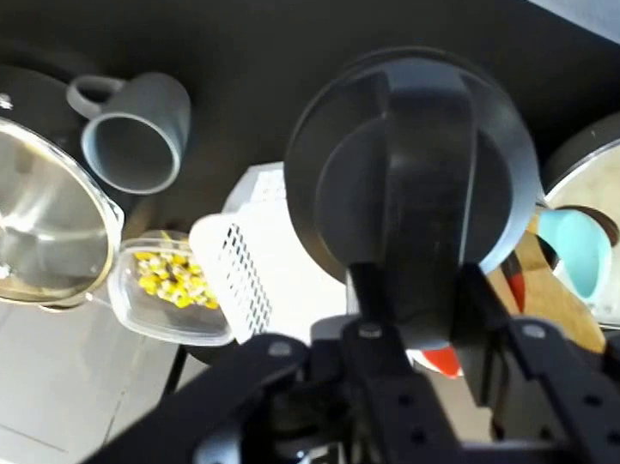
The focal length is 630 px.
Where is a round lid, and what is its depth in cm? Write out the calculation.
Location: (346, 173)
Edge pixels: (337, 276), (484, 76)
Span in the image = sqrt((484 - 337)^2 + (276 - 76)^2) = 248 px
True span ≈ 6.6 cm
Distance = focal length * true span / span in the image = 630 * 6.6 / 248 = 16.8 cm
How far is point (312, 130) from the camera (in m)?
0.169
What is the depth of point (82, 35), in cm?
61.4
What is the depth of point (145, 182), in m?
0.599
